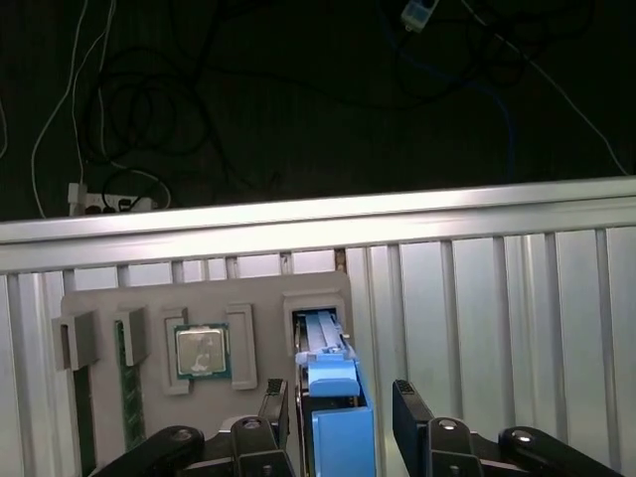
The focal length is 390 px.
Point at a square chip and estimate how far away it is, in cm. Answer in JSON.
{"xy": [201, 350], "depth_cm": 26.8}
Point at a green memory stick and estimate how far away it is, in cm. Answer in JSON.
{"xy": [125, 382], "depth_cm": 25.8}
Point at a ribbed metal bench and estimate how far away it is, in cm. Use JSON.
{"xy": [477, 299], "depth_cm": 29.3}
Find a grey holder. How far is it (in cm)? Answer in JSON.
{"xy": [260, 299], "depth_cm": 28.1}
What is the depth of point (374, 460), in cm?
13.2
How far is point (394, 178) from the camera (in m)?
1.123
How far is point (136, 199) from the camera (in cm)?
110.5
